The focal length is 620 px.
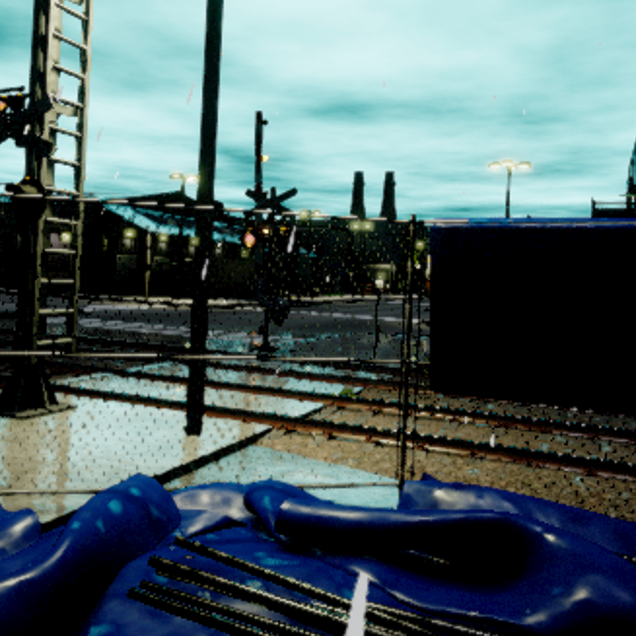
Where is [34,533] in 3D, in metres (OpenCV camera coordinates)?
(-2.48, 1.85, 5.55)

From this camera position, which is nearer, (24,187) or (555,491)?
(555,491)

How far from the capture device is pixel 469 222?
6.76 meters

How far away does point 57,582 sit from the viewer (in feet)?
13.4

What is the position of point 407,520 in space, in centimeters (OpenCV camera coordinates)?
(71, 161, 518)

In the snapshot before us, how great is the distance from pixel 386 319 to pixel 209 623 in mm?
37807

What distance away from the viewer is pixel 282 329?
30342mm

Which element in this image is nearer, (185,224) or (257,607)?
(257,607)

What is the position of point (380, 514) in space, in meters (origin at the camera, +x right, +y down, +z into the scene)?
(0.50, 1.59, 5.25)

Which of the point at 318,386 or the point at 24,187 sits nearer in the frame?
the point at 24,187

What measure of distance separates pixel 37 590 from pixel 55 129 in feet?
24.4

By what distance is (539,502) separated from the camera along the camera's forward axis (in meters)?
6.07

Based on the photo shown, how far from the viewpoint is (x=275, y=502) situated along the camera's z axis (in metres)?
6.15

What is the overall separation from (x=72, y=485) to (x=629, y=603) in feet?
17.3

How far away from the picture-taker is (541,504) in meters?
6.05

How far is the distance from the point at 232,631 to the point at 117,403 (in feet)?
23.8

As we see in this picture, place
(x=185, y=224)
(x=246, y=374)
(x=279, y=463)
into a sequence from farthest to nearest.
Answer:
(x=185, y=224)
(x=246, y=374)
(x=279, y=463)

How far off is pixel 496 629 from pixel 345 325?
99.5ft

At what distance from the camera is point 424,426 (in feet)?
34.4

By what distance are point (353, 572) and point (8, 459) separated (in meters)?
4.68

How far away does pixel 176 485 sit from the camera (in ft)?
24.1

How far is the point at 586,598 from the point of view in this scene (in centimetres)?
426

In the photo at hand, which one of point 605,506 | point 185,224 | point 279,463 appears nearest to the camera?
point 605,506
